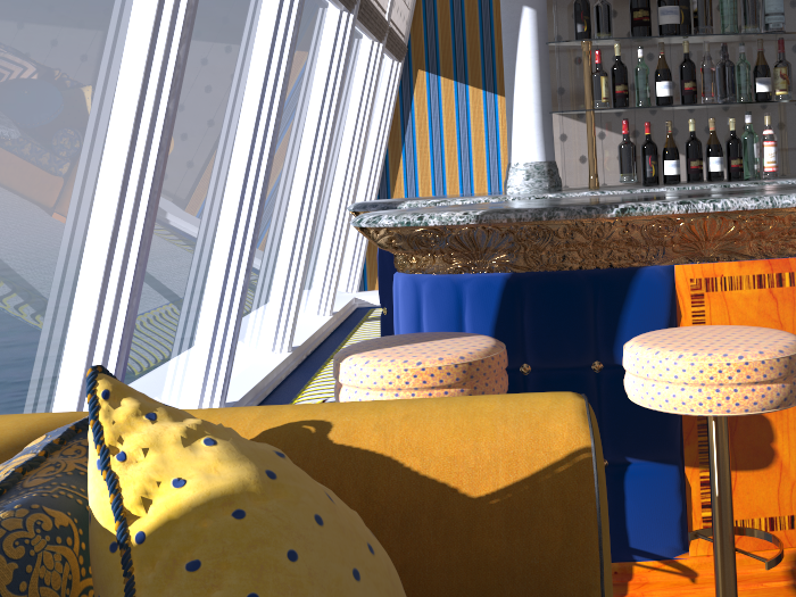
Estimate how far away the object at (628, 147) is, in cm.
381.0
